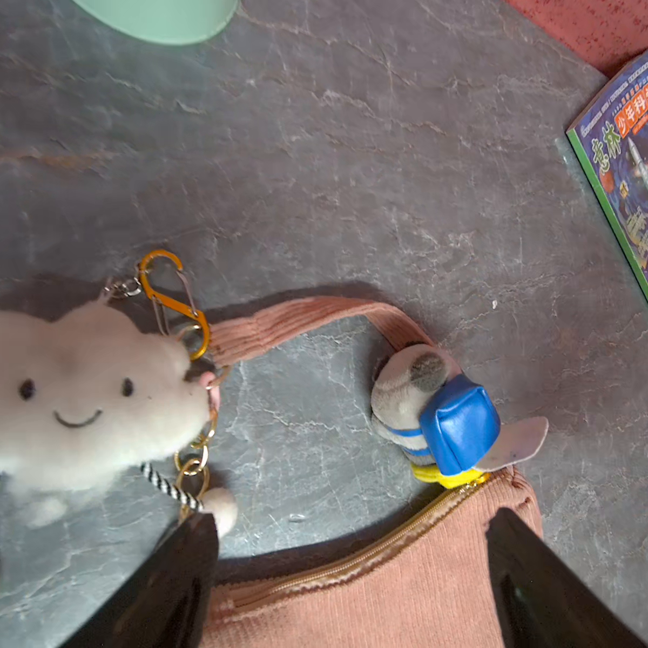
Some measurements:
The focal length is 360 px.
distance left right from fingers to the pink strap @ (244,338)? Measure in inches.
Left by 2.2 inches.
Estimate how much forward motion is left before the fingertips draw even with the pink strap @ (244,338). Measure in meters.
About 0.109 meters.
